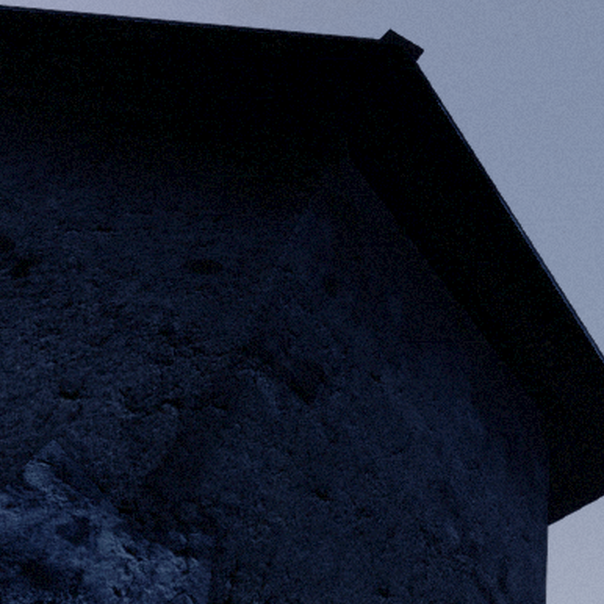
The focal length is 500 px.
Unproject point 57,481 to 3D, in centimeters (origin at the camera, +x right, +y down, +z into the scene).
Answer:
(-79, 58, 158)

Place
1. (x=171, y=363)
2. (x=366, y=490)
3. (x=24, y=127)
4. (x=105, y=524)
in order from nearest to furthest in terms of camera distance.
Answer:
(x=105, y=524) → (x=171, y=363) → (x=366, y=490) → (x=24, y=127)

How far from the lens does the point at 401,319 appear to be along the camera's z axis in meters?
3.02

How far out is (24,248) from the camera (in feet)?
8.00

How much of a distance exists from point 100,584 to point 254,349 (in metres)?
1.02

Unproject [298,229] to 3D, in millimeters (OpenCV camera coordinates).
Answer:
(-26, -370, 2519)

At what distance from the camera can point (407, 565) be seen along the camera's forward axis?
2.52m

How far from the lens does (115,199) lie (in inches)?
106

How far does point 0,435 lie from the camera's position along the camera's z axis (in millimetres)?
1779

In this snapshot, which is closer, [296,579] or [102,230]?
[296,579]

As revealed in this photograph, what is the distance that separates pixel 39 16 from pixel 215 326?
7.22ft

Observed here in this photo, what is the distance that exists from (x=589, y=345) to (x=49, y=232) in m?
3.28

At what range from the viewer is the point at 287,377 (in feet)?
7.27

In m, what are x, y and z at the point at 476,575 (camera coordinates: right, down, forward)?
(0.97, 1.53, 2.95)

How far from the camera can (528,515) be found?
361cm

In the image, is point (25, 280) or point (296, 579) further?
point (25, 280)

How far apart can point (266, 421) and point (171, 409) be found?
1.37 feet

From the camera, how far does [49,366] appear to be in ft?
6.47

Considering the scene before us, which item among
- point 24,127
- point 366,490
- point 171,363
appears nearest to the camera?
point 171,363

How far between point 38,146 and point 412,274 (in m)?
2.53

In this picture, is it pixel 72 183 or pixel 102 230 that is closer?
pixel 102 230

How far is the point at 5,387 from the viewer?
6.27ft

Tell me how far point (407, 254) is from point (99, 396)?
6.96 feet
